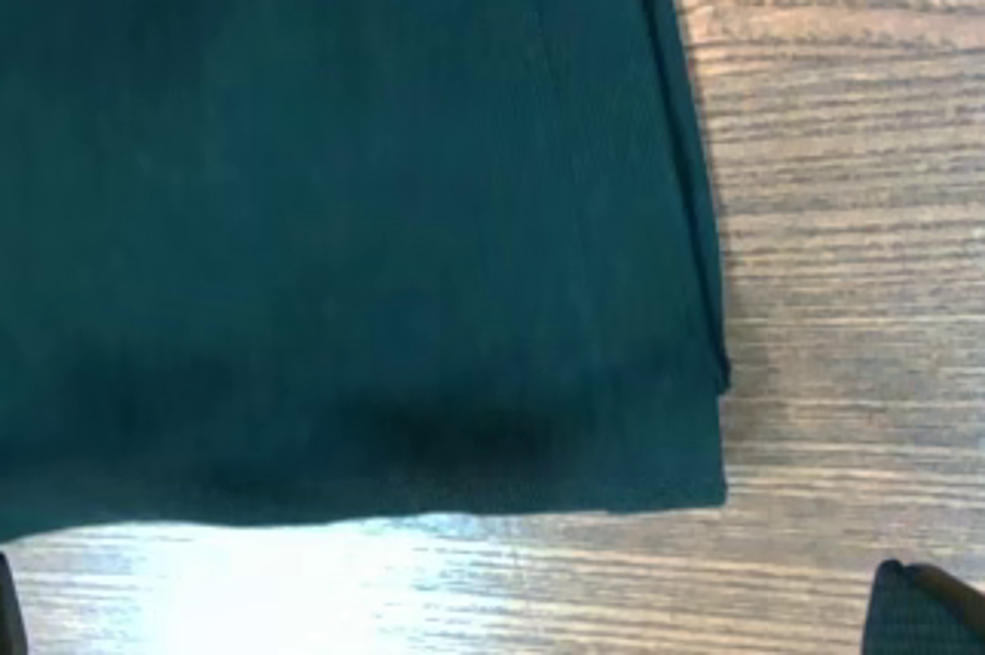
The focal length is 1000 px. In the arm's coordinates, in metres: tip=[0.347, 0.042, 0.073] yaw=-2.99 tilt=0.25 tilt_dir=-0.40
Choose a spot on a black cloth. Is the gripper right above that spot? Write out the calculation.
Black cloth: pixel (102, 169)
Spot straight below the gripper: (572, 304)
Error right in the image ~ -0.091 m
Error up in the image ~ 0.019 m
Image right, in the arm's axes = (cos(yaw), sin(yaw)) = (cos(-2.99), sin(-2.99)) = (-0.989, -0.151)
Image up, in the arm's axes = (-sin(yaw), cos(yaw)) = (0.151, -0.989)
Move = error right * image right + error up * image up = -0.091 * (-0.989, -0.151) + 0.019 * (0.151, -0.989) = (0.093, -0.005) m
Goal = tip + move = (0.347, 0.042) + (0.093, -0.005) = (0.440, 0.037) m
Distance to move = sqrt(0.093**2 + (-0.005)**2) = 0.093 m
Lined up (within 0.02 m)? 0.093 >= 0.02, so no
